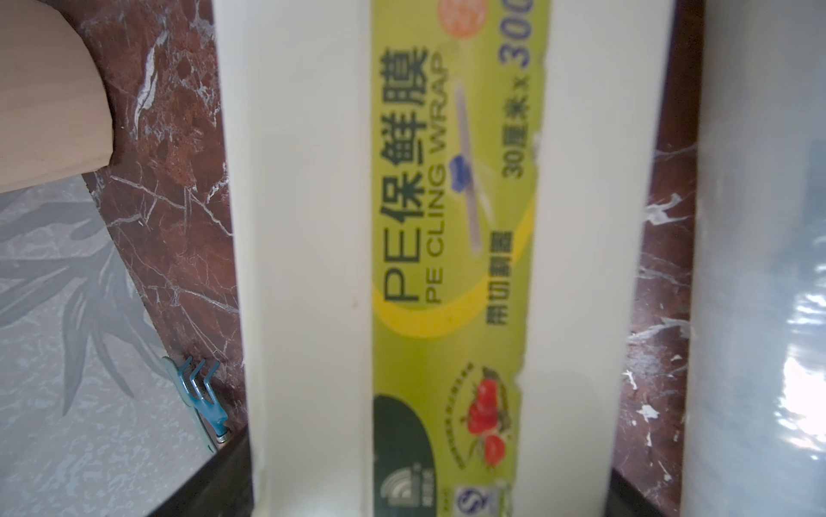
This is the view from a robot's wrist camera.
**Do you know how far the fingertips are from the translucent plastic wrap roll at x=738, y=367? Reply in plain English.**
Around 176 mm to the translucent plastic wrap roll at x=738, y=367.

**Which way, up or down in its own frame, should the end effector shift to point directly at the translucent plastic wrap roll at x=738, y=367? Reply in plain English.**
In gripper coordinates, the vertical direction toward the translucent plastic wrap roll at x=738, y=367 is down.

